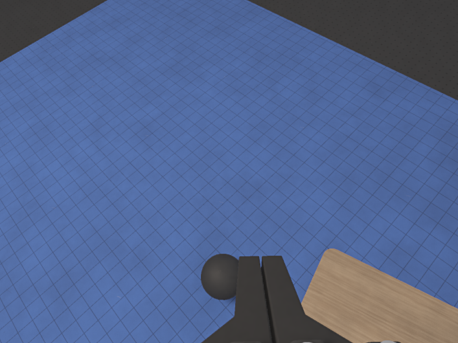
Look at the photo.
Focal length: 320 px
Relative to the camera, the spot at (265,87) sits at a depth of 60.8 cm.
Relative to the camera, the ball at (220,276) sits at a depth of 38.0 cm.
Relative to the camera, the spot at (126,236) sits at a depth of 47.9 cm.
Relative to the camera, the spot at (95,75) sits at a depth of 67.7 cm.
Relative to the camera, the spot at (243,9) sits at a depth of 74.4 cm.
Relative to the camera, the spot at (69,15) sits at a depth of 237.4 cm.
